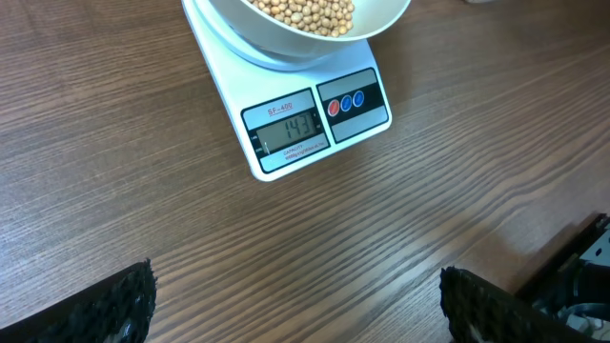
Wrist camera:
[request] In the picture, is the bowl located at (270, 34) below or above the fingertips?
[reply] Above
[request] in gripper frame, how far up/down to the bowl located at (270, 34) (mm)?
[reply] 65 up
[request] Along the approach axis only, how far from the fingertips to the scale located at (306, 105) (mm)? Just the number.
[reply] 194
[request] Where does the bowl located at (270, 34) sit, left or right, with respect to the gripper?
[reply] left
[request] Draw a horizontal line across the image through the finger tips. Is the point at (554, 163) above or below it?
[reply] Above
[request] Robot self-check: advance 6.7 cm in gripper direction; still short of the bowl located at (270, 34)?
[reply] Yes
